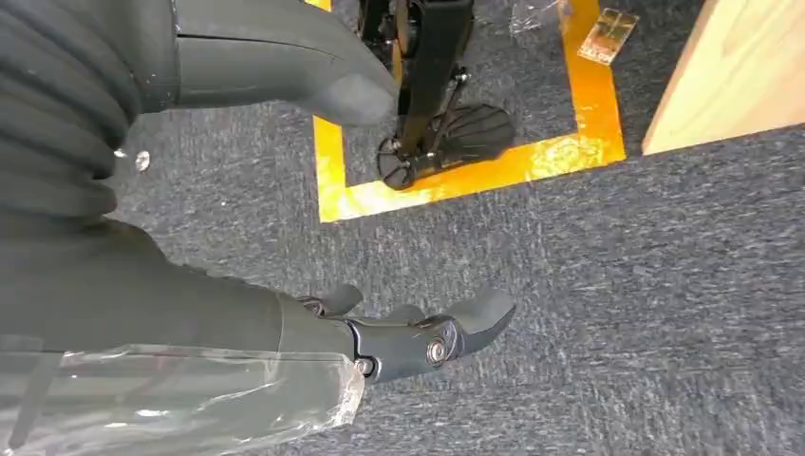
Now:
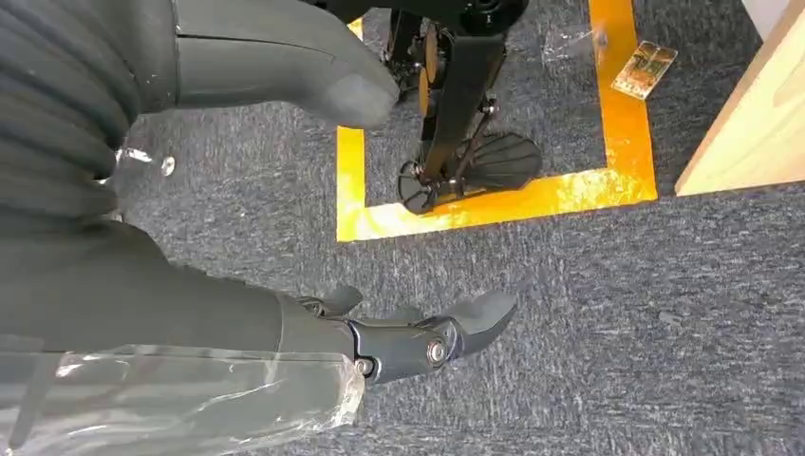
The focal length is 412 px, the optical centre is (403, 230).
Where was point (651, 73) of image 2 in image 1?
[614, 39]
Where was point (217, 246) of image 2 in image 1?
[200, 237]
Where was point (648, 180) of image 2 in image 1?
[617, 141]
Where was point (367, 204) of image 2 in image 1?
[348, 184]
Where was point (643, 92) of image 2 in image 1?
[607, 58]
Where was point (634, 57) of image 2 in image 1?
[598, 24]
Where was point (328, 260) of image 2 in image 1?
[313, 242]
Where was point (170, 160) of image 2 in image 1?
[145, 154]
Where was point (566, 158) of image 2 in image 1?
[538, 125]
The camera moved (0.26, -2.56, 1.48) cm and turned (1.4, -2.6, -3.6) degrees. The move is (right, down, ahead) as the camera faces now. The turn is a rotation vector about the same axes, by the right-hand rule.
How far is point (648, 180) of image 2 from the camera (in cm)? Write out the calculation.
Match in image 1: (617, 141)
Lens distortion: small
Corrected for the turn = (617, 141) rotated by (-1.4, 2.6, 3.6) degrees = (645, 164)
Shift in y = 164 − 180 = -16 px
Pixels from centre = 164 − 230 = -66 px
Depth = (focal length × move down − pixels from centre × move ahead) ÷ shift = (412 × (-2.56) − (-66) × 1.48) ÷ (-16) = (-1054.72 − (-97.68)) ÷ (-16) = -957.04 ÷ (-16) = 59.8 cm
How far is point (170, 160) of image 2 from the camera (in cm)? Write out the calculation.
Match in image 1: (145, 154)
Lens distortion: small
Corrected for the turn = (145, 154) rotated by (-1.4, 2.6, 3.6) degrees = (176, 151)
Shift in y = 151 − 160 = -9 px, too small to triangulate
Depth ≈ 103.2 cm
